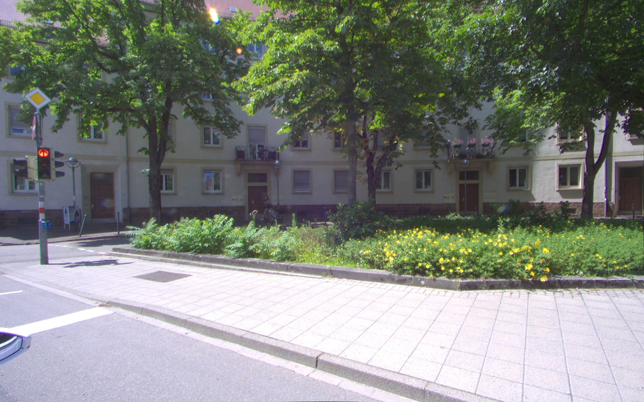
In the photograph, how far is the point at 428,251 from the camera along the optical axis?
17.6ft

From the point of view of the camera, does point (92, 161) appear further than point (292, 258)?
Yes

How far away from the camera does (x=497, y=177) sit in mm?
23223

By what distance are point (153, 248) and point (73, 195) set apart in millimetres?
13656

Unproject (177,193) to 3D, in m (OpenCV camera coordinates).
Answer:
(-9.58, -0.89, 21.71)

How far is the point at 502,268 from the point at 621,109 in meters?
7.64

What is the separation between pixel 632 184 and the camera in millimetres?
21186

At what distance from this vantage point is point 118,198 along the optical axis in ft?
67.7

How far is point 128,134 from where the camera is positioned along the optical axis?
67.2 ft

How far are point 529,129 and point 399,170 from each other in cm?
835

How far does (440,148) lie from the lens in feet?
68.8

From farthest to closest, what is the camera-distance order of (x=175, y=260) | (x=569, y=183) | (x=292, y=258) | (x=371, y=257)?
(x=569, y=183), (x=175, y=260), (x=292, y=258), (x=371, y=257)

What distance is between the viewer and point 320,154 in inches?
948

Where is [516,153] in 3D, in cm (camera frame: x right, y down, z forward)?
(1344, -357, 2287)

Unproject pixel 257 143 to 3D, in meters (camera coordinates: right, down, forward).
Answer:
(-4.65, -4.38, 23.49)

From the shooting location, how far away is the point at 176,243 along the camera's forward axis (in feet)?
28.9

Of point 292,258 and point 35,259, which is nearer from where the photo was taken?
point 292,258

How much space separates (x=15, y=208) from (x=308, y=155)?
17.2 metres

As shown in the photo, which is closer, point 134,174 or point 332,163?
point 134,174

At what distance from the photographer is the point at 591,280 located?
472 centimetres

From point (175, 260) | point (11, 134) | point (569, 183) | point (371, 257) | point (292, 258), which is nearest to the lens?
point (371, 257)

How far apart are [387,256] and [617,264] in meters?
3.32

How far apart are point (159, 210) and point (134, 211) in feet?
12.4
